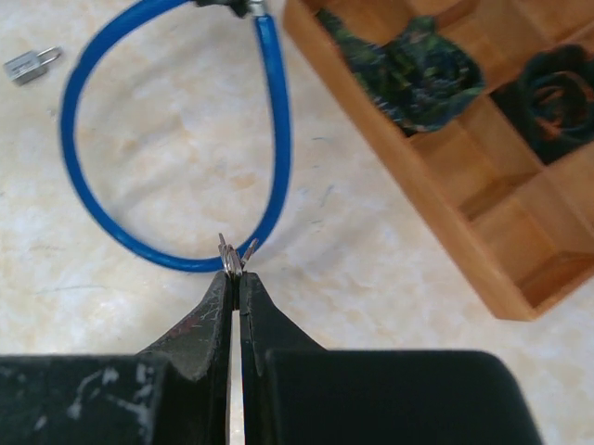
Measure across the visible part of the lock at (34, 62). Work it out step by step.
Physical size ≈ 5.5 cm
Edge pixels: (8, 76), (61, 50)
Apparent size = √((61 - 8)² + (76 - 50)²) = 59 px
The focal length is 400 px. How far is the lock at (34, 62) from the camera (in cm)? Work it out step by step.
Distance = focal length · physical size / apparent size = 400 · 5.5 / 59 = 37.3 cm
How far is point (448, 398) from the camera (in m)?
0.032
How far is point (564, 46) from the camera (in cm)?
32.3
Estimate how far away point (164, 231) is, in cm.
36.4
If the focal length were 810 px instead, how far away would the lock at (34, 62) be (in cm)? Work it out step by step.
Distance = focal length · physical size / apparent size = 810 · 5.5 / 59 = 75.5 cm
